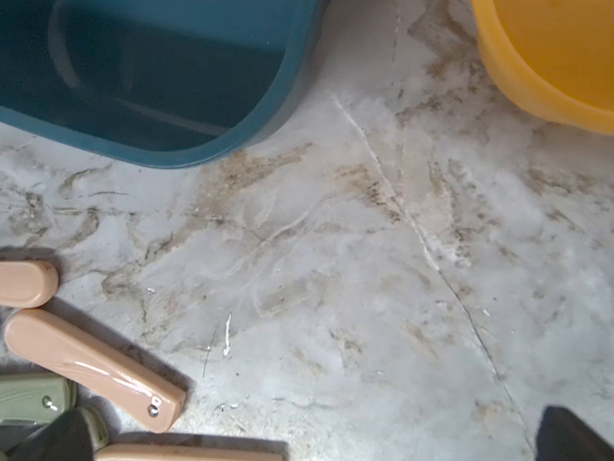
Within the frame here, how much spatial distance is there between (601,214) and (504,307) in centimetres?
5.4

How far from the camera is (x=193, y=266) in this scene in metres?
0.230

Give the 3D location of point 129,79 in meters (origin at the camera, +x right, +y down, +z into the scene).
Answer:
(-0.089, -0.071, 0.225)

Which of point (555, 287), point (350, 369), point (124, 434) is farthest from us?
point (124, 434)

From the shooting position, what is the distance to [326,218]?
214 millimetres

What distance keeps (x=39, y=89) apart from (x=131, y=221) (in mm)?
71

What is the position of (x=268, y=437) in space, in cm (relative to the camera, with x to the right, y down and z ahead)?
(-1.8, 8.8, 22.9)

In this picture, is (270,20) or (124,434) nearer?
(270,20)

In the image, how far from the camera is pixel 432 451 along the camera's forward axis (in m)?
0.213

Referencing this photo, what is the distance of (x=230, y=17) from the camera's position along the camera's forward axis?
0.212m

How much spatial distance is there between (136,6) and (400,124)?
0.142 m

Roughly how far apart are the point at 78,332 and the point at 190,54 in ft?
0.459

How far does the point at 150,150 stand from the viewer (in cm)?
15.7

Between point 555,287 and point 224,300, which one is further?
point 224,300

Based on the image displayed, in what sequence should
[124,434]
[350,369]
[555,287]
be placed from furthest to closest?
[124,434] > [350,369] > [555,287]

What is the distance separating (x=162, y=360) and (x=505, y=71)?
0.197 meters

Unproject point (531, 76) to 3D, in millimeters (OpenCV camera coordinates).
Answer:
(66, -42, 129)

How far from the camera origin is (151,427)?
0.761 feet

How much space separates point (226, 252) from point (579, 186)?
0.159 m

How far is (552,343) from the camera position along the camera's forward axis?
19.8 centimetres

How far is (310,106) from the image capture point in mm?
211

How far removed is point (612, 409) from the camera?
0.641 feet

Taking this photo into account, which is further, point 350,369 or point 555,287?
point 350,369
